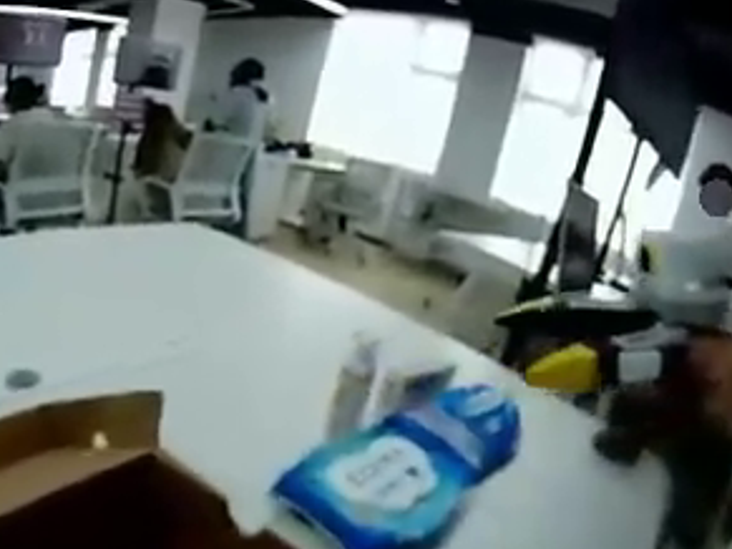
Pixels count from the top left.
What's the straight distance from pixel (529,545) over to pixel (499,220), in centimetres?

445 cm

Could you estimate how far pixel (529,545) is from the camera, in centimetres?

45 cm

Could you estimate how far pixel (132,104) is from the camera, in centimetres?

335 cm

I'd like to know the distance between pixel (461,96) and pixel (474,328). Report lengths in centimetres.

313 cm

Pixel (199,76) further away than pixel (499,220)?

yep

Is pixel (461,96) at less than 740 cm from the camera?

yep

